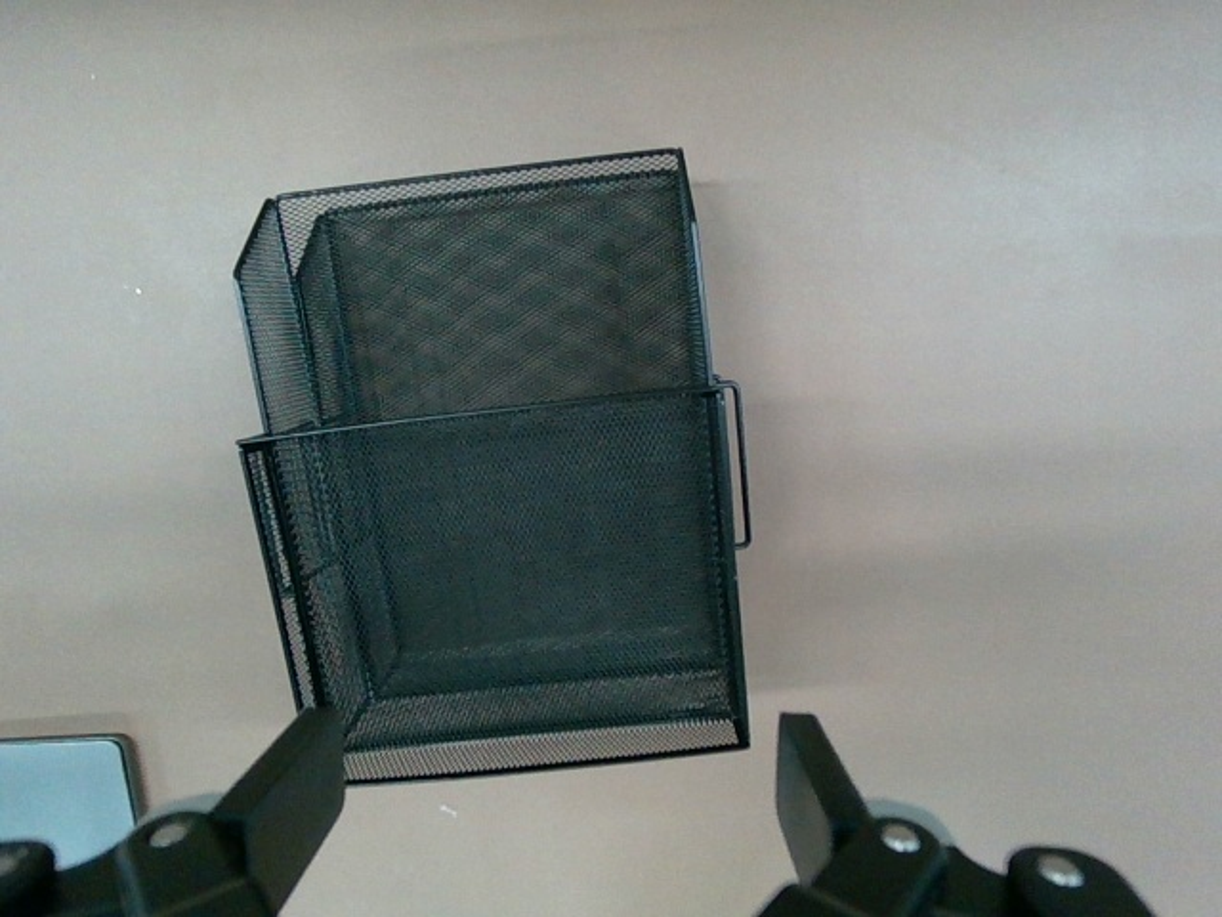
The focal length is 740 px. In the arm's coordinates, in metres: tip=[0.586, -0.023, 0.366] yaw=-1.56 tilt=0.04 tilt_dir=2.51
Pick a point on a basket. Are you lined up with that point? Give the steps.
Basket: pixel (489, 467)
Spot straight below the gripper: (608, 469)
Error right in the picture: about -0.084 m
Error up in the picture: about 0.003 m
Picture right, in the arm's axes = (cos(yaw), sin(yaw)) = (cos(-1.56), sin(-1.56)) = (0.011, -1.000)
Picture up, in the arm's axes = (-sin(yaw), cos(yaw)) = (1.000, 0.011)
Move = error right * picture right + error up * picture up = -0.084 * (0.011, -1.000) + 0.003 * (1.000, 0.011) = (0.002, 0.084) m
Target = tip + move = (0.586, -0.023) + (0.002, 0.084) = (0.588, 0.061) m
Length of the move = sqrt(0.002^2 + 0.084^2) = 0.084 m
Lined up (within 0.02 m)? 0.084 >= 0.02, so no
